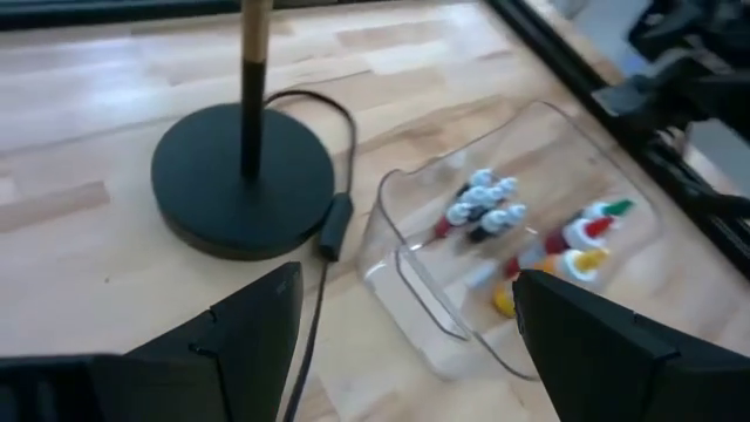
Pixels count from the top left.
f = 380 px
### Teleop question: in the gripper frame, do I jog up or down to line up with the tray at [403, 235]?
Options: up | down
down

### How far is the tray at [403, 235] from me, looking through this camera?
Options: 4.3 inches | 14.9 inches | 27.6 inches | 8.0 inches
14.9 inches

